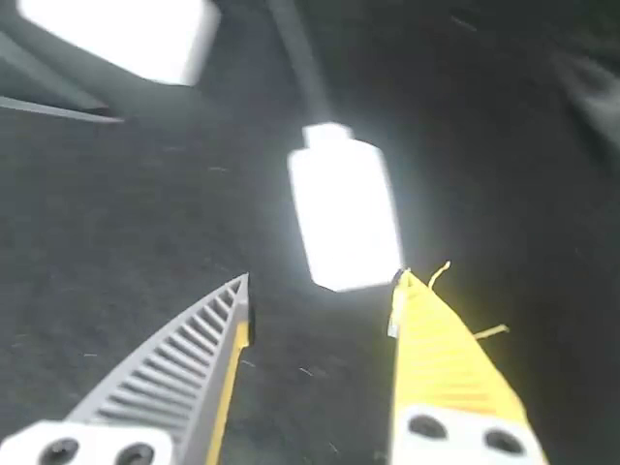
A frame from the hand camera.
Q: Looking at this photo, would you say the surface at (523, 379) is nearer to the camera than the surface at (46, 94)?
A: No
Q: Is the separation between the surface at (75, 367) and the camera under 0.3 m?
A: Yes
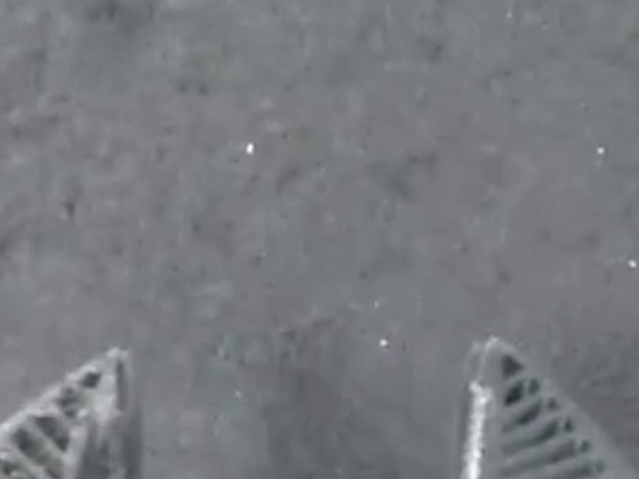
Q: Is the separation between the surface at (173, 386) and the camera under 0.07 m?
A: No
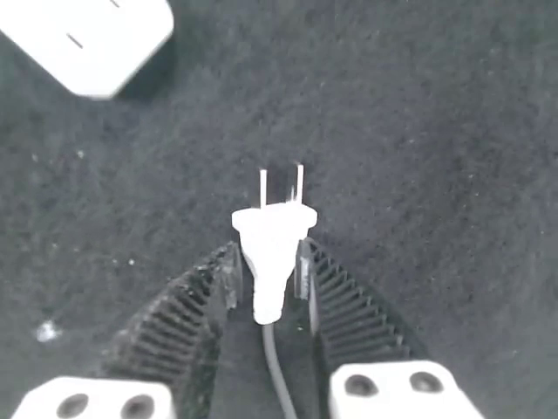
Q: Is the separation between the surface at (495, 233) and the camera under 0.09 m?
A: No
